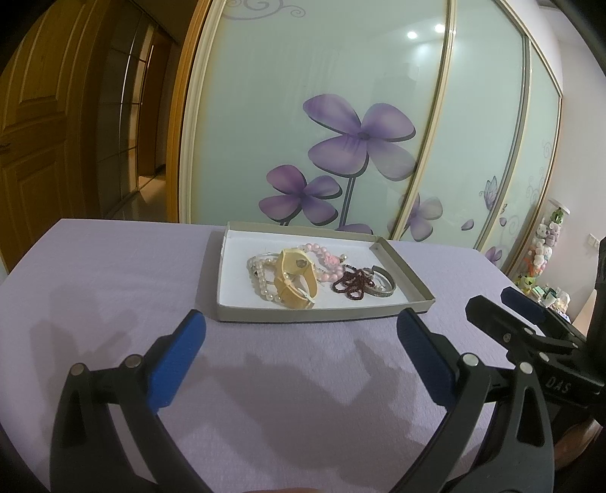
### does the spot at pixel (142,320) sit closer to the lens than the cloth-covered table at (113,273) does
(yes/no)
yes

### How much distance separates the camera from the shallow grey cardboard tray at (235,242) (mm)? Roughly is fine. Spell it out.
three hundred sixty-three millimetres

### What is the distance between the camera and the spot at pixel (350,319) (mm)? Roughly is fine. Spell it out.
two hundred seventy-one millimetres

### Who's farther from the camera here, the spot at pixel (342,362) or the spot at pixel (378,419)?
the spot at pixel (342,362)

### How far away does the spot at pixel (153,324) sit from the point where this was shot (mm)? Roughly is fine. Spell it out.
two hundred one millimetres

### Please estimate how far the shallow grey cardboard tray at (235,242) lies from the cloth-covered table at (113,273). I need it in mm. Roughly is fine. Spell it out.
one hundred ninety-nine millimetres

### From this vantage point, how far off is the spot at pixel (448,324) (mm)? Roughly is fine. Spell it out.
two hundred ninety-seven millimetres

